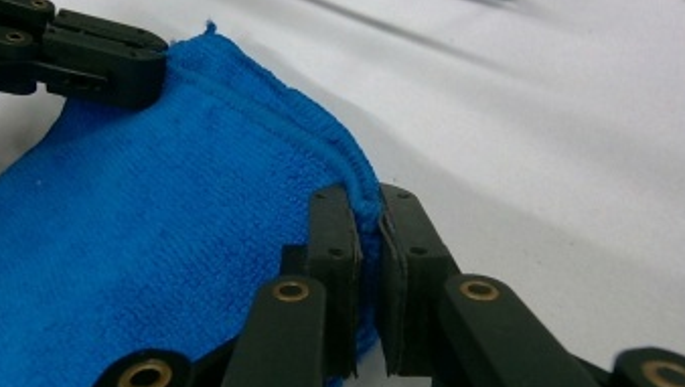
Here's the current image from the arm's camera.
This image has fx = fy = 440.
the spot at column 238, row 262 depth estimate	11.0 cm.
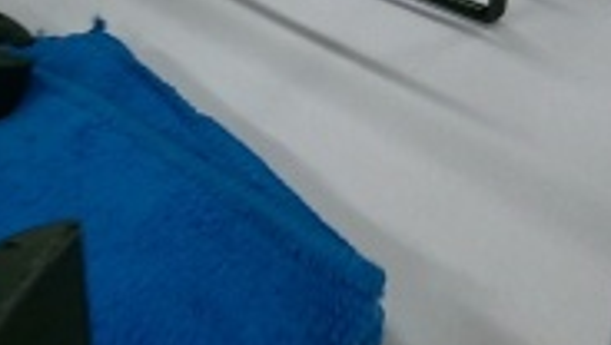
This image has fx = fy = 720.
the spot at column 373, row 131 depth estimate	17.8 cm.
